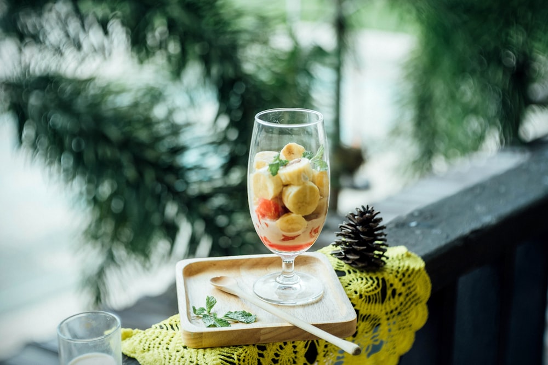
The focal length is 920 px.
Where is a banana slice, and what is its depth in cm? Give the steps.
Pixel: (301, 198)
Edges: (281, 198), (319, 197)
Apparent size = √((319 - 281)² + (198 - 197)²) = 38 px
Actual size ≈ 3.3 cm
Distance from the camera = focal length × actual size / apparent size = 920 × 3.3 / 38 = 79.9 cm
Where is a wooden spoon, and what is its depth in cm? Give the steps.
Pixel: (278, 312)
Edges: (210, 278), (359, 353)
Apparent size = √((359 - 210)² + (353 - 278)²) = 167 px
Actual size ≈ 14.8 cm
Distance from the camera = focal length × actual size / apparent size = 920 × 14.8 / 167 = 81.5 cm
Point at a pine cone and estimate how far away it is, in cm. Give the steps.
Pixel: (361, 240)
Edges: (361, 206), (361, 269)
Apparent size = 269 - 206 = 63 px
Actual size ≈ 6.4 cm
Distance from the camera = focal length × actual size / apparent size = 920 × 6.4 / 63 = 93.5 cm
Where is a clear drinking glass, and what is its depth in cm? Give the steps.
Pixel: (289, 197)
Edges: (289, 108), (289, 303)
Apparent size = 303 - 108 = 195 px
Actual size ≈ 18.0 cm
Distance from the camera = focal length × actual size / apparent size = 920 × 18.0 / 195 = 84.9 cm
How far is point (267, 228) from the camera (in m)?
0.850
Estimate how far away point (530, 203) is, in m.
1.114
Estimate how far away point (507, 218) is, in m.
1.071
